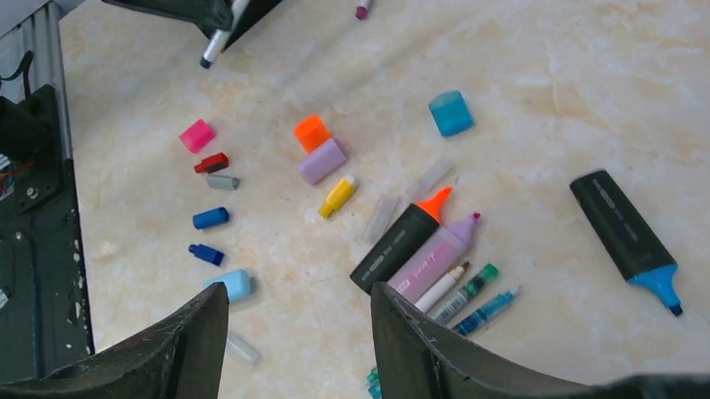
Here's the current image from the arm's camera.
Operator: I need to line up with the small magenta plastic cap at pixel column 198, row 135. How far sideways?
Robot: The left/right gap between the gripper fingers and the small magenta plastic cap at pixel column 198, row 135 measures 4.4 inches to the left.
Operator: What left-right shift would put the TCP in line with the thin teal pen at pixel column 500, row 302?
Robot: Taken left-right from the claw, the thin teal pen at pixel column 500, row 302 is located 5.1 inches to the right.
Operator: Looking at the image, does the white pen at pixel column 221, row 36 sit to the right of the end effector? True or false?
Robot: false
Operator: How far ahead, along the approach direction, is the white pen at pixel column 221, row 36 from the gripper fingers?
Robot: Along where the gripper points, the separation between its tips and the white pen at pixel column 221, row 36 is 9.1 inches.
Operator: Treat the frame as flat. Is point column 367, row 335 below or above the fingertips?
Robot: Point column 367, row 335 appears below the fingertips in the frame.
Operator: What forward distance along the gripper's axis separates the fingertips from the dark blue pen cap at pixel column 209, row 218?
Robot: The fingertips would come level with the dark blue pen cap at pixel column 209, row 218 after a forward move of 7.0 inches.
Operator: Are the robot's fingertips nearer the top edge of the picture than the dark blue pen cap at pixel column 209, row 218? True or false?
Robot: False.
